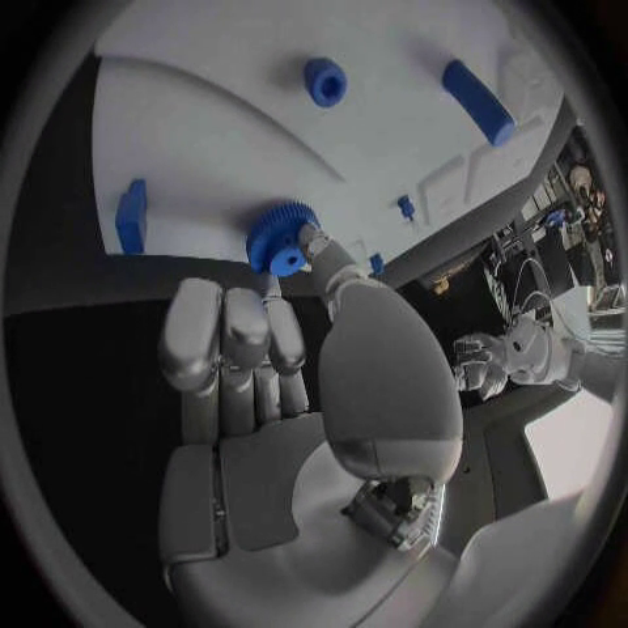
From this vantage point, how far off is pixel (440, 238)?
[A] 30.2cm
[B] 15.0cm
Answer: [A]
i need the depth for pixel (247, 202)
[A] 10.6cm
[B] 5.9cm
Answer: [A]
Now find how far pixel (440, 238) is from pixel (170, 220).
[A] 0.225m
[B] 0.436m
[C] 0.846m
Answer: [B]
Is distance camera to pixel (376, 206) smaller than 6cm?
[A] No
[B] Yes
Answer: [A]
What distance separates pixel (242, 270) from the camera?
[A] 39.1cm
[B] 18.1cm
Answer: [B]
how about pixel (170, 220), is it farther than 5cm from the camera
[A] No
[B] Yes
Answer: [B]
